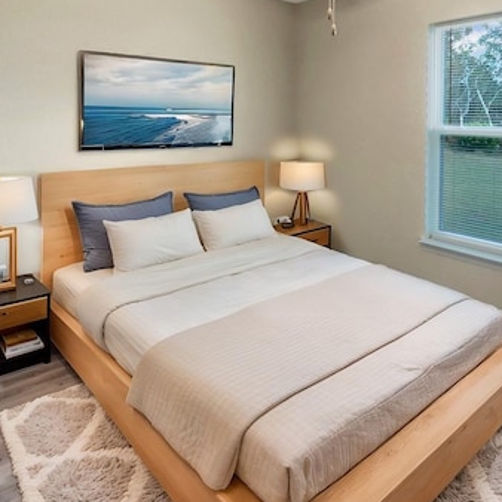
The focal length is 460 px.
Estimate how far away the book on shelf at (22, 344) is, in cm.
281.8
